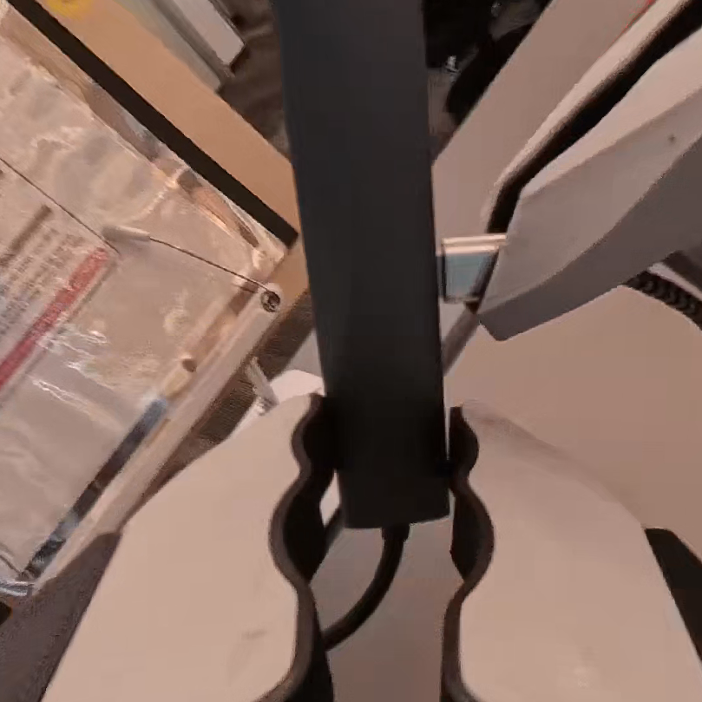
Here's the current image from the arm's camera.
The long dark grey hub at (337, 72) or pixel (184, 250): which one is farther away from the camera? Return JSON. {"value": "pixel (184, 250)"}
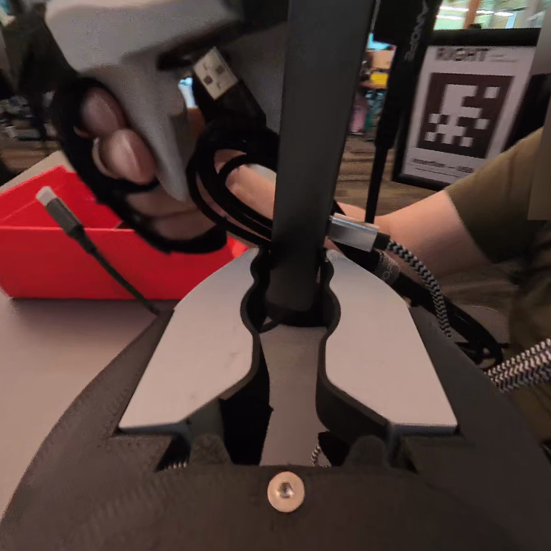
The dark grey hub at (320, 102) or pixel (523, 406): which one is farther away from the camera? Return JSON. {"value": "pixel (523, 406)"}
